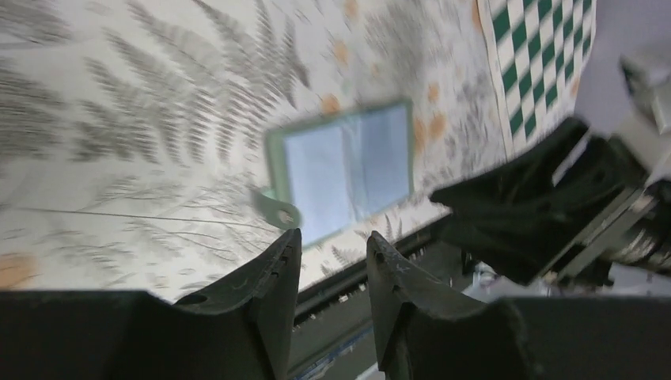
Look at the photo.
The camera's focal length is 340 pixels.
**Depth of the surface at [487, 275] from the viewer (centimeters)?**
55.5 centimeters.

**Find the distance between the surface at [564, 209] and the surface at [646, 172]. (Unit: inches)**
1.9 inches.

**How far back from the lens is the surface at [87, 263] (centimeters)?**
19.1 centimeters.

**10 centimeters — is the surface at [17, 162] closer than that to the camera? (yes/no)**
No.

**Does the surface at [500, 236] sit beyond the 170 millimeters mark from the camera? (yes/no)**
Yes.

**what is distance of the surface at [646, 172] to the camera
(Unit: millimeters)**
195 millimeters.

